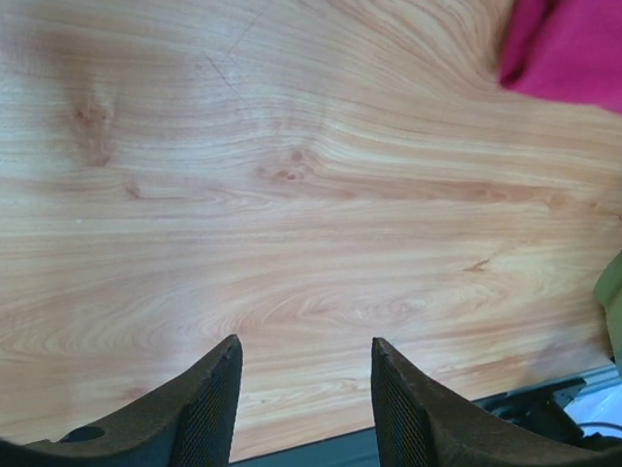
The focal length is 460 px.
1. Should you shift left or right to be lined up with the cloth at (x=603, y=53)?
right
2. What's the remaining forward stroke to the cloth at (x=603, y=53)?
182 millimetres
